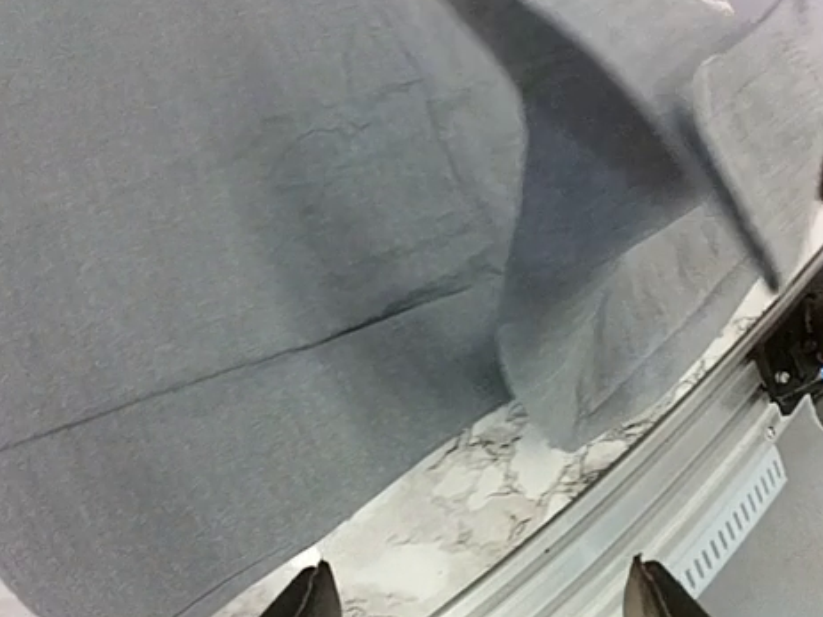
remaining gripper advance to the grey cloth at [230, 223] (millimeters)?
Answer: 195 mm
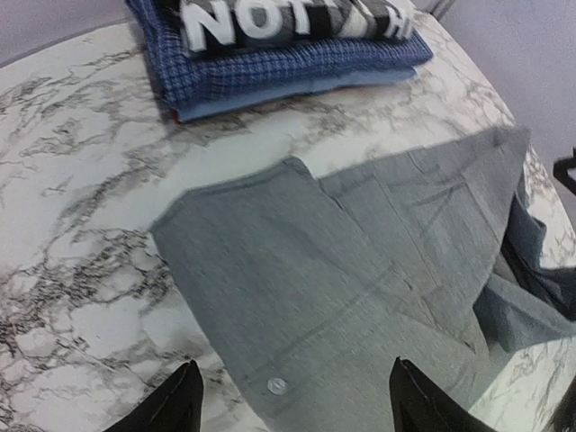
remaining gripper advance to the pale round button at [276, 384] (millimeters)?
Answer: 64 mm
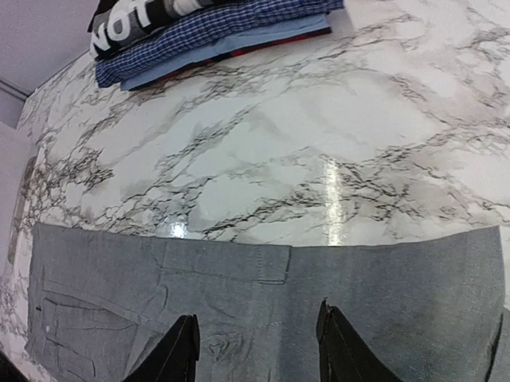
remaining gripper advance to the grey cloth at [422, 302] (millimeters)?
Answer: 44 mm
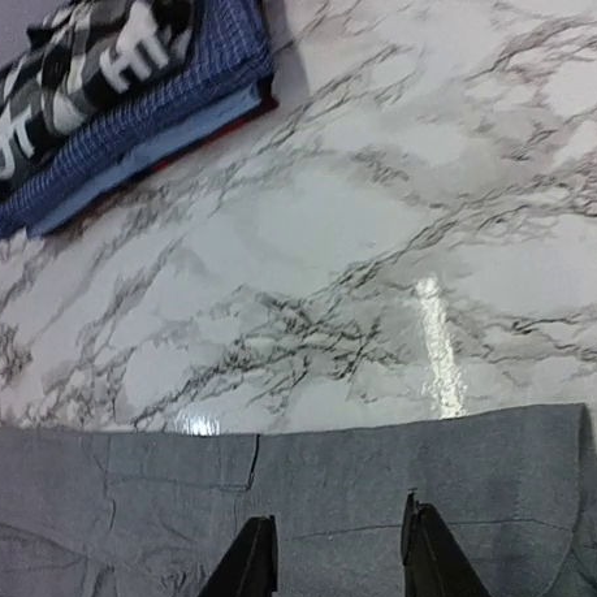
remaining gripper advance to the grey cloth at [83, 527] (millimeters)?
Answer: 112 mm
